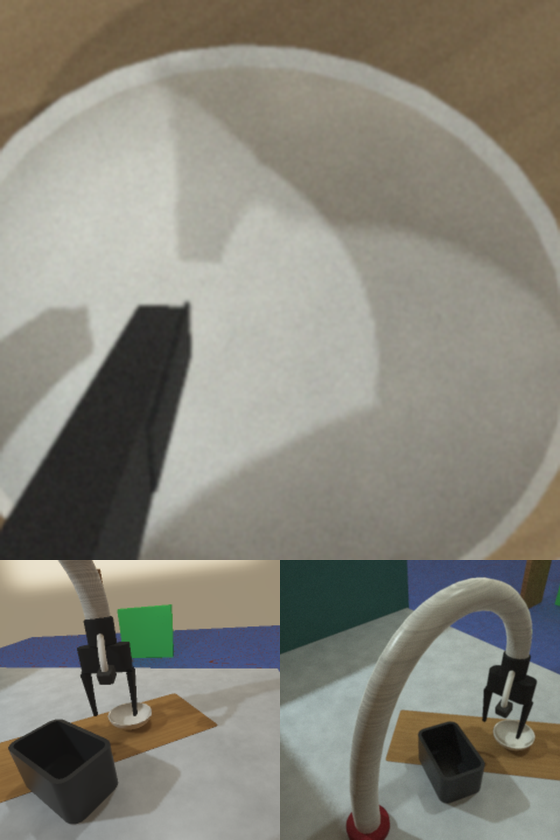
<question>Point (127,97) vs the bowl at (310,315), which is nearer the lens?</question>
<answer>point (127,97)</answer>
<question>What depth does the camera see point (36,423) at? (Unit: m)</question>
<answer>0.153</answer>
<question>Please report the distance between the lens and point (214,38). (Unit: m)</question>
<answer>0.139</answer>
